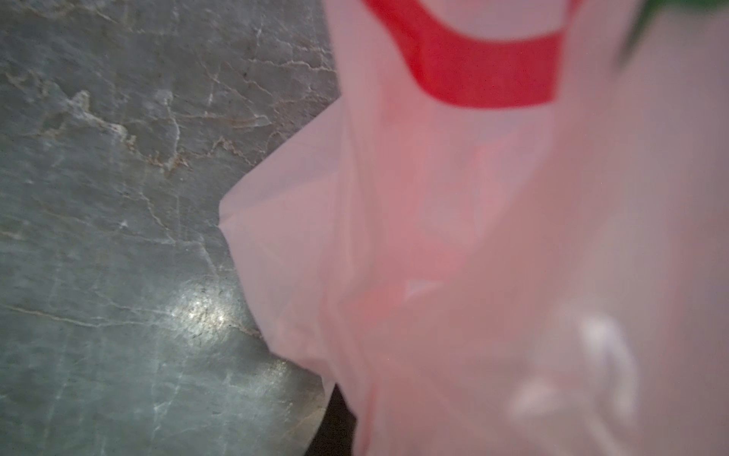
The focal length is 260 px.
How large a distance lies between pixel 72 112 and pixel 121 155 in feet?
0.060

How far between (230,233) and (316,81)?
0.225 ft

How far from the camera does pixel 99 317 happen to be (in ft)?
0.308

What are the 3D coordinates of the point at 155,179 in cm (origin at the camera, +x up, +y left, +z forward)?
(1.4, 7.7, 9.5)

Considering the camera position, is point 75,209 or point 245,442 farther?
point 245,442

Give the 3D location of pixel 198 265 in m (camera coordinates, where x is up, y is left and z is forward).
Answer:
(-0.017, 0.065, 0.101)

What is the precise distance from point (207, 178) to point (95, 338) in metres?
0.068

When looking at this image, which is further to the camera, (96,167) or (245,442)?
(245,442)

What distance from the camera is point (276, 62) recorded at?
103 millimetres

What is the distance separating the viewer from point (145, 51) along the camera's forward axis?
0.091 meters

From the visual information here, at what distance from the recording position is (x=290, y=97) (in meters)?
0.105

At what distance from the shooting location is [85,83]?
0.287ft

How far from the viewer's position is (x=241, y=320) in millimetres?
107

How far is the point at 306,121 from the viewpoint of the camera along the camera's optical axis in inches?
4.22

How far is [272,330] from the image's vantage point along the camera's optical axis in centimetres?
10.9

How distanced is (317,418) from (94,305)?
0.326 ft

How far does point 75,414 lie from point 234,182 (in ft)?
0.323

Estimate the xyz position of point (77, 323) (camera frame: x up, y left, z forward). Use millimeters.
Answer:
(-35, 103, 92)

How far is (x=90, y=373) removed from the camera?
9.4cm
